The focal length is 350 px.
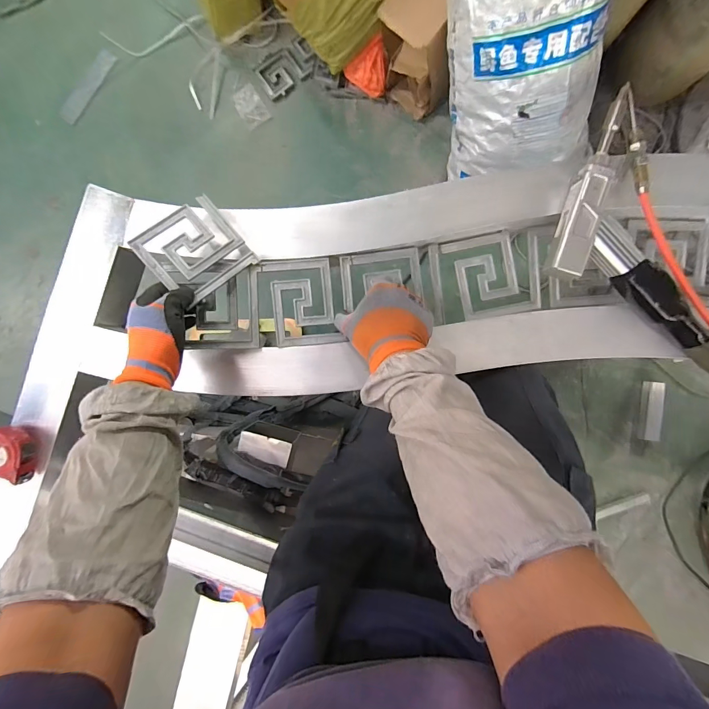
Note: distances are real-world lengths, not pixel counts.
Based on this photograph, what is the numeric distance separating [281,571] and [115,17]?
150.5 centimetres

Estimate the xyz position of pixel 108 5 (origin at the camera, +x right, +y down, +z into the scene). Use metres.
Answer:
(-0.714, -1.011, 1.018)

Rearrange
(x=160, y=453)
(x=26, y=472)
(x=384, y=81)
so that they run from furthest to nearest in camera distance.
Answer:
(x=384, y=81)
(x=26, y=472)
(x=160, y=453)

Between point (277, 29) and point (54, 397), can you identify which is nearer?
point (54, 397)

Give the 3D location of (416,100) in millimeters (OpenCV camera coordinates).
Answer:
(167, -690, 967)

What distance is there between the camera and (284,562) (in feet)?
1.484

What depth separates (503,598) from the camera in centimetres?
22.2

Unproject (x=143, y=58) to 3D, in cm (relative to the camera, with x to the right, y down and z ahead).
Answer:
(-61.6, -86.1, 102.2)

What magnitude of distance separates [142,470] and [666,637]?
58.22 inches

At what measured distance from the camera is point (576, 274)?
1.449 feet

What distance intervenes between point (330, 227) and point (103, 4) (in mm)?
1214

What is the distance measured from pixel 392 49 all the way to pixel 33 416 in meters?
1.120

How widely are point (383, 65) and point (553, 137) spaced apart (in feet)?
1.638

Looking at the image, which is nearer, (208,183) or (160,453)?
(160,453)

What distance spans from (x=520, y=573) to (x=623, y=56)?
1305 mm

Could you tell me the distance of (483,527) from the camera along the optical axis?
0.233 meters

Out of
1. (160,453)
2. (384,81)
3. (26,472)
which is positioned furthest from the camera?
(384,81)

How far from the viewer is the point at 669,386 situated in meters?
1.017

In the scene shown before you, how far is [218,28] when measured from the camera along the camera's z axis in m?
0.962

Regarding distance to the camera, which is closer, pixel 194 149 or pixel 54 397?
pixel 54 397

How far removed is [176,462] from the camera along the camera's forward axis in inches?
15.06

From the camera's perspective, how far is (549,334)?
48.4cm

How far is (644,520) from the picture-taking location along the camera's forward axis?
1018 mm
